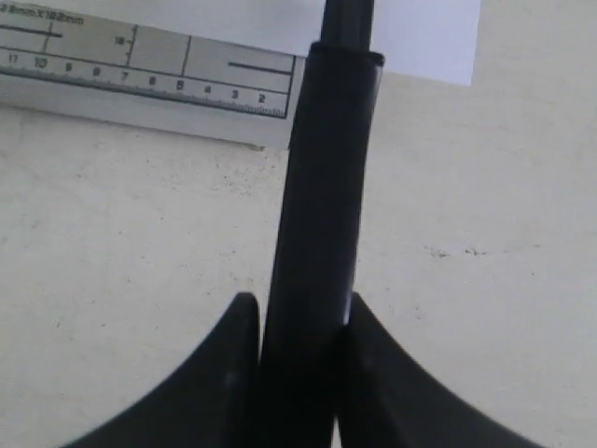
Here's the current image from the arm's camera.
- I want to know how far the point at column 182, row 89 is from the camera.
- 167 mm
- The point at column 31, row 178 and the point at column 224, row 74: which of them is farther from the lens?
- the point at column 31, row 178
- For this image, determine the depth of the point at column 353, row 21.
- 111 mm
- Is the point at column 322, row 306 located more distant from the camera compared to the point at column 540, row 248? Answer yes or no.
- no
- What is the distance between the camera and the point at column 34, row 216?
- 193 mm
- need distance the point at column 540, row 248 to the point at column 31, row 178
- 220 mm
